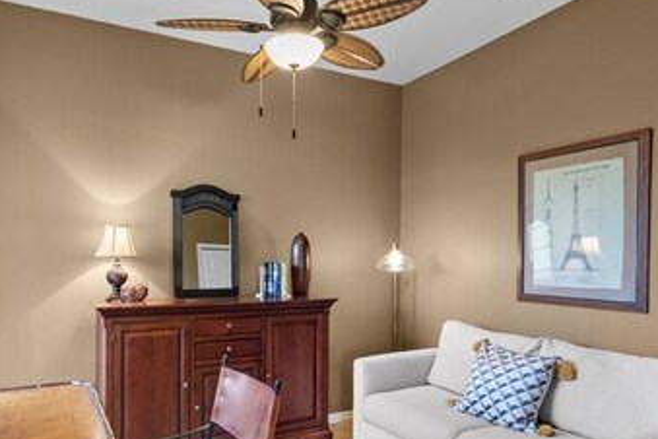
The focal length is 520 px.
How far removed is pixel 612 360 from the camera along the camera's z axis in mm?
2607

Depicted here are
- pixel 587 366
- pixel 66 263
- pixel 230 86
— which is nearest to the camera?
pixel 587 366

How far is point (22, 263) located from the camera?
3149 mm

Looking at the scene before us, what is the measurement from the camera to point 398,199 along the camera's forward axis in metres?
4.72

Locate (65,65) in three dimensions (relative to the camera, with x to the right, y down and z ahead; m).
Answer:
(-1.71, -0.97, 3.42)

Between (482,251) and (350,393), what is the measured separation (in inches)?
63.7

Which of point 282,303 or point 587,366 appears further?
point 282,303

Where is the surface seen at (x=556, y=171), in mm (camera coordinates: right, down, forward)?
(1396, -267, 3339)

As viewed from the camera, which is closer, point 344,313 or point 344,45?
point 344,45

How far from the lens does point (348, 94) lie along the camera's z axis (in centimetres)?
454

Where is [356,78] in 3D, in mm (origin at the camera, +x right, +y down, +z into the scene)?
(213, -1148, 4590)

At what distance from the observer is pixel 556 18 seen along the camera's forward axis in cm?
348

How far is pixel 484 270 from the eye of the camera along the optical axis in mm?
3815

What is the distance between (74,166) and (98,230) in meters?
0.43

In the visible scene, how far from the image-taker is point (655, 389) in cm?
235

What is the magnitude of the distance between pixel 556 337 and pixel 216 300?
2.26 meters

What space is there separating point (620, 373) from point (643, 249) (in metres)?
0.71

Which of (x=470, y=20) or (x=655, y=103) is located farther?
(x=470, y=20)

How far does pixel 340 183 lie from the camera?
4423mm

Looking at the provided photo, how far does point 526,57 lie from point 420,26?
0.73m

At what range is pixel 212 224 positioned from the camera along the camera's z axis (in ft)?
12.4

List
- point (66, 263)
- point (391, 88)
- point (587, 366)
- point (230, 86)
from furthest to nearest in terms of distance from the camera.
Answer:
point (391, 88), point (230, 86), point (66, 263), point (587, 366)

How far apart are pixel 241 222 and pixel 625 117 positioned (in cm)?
253
